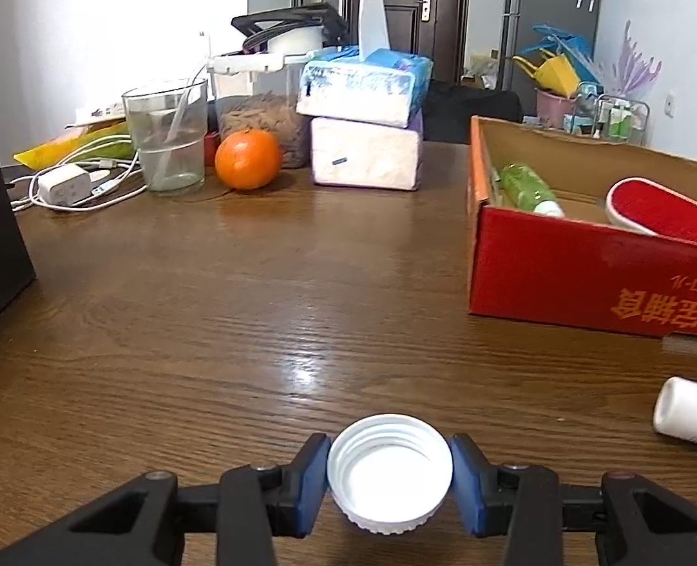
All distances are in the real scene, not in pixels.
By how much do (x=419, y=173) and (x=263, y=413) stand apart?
0.978 ft

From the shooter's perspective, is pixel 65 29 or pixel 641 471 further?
pixel 65 29

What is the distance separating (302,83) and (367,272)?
0.201m

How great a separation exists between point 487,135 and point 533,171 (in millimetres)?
57

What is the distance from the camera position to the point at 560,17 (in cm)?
241.1

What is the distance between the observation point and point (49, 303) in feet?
0.985

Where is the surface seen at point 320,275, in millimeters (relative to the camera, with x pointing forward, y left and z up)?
(318, 19, 5)

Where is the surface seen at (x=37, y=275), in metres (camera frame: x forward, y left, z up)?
(0.334, 0.254, 0.012)

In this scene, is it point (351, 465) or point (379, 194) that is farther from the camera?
point (379, 194)

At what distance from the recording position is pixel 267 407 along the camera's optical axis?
0.220 meters

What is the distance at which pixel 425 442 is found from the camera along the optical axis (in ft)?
0.458

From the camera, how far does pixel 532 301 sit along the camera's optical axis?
0.262 metres

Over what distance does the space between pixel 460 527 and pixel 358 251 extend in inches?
8.61

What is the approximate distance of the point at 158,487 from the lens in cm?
8.7

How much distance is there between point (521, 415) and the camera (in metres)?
0.211

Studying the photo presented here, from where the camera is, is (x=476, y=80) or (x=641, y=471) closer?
(x=641, y=471)

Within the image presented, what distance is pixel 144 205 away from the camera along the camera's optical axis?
1.433 ft

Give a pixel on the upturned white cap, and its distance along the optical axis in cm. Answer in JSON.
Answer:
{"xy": [389, 483], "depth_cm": 13.2}
